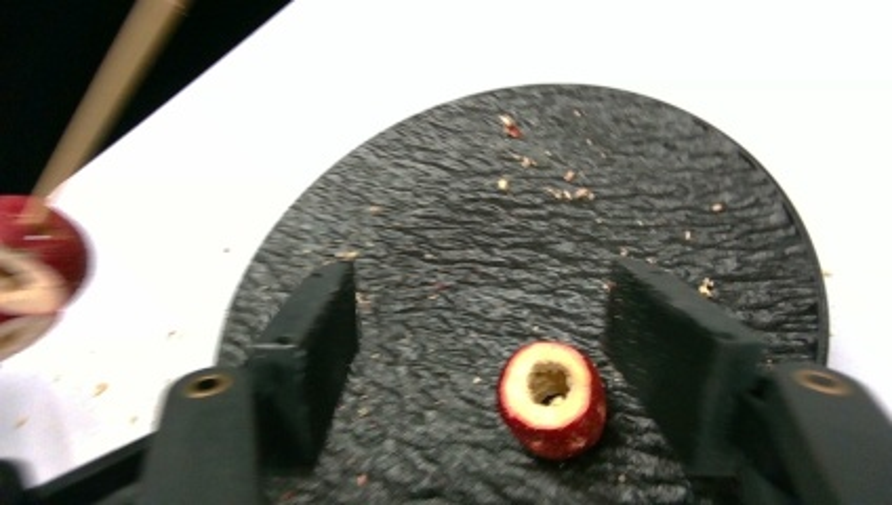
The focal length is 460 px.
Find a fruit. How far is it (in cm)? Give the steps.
Pixel: (552, 400)
Edge pixels: (551, 344), (551, 459)
Span in the image = 459 − 344 = 115 px
Physical span ≈ 3.0 cm
Depth = focal length × physical span ÷ span in the image = 460 × 3.0 ÷ 115 = 12.0 cm
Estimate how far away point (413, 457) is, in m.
0.143
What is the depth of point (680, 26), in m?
0.236
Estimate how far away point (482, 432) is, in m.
0.141
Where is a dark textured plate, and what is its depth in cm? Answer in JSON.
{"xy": [484, 257], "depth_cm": 18.2}
